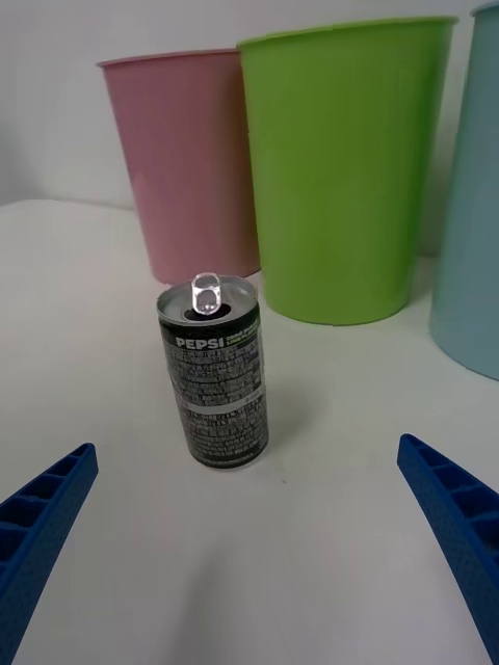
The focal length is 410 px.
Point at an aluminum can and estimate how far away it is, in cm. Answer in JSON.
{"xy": [214, 379], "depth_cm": 20.4}
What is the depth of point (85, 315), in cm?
42.5
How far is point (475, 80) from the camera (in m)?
0.23
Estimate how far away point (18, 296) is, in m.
0.48
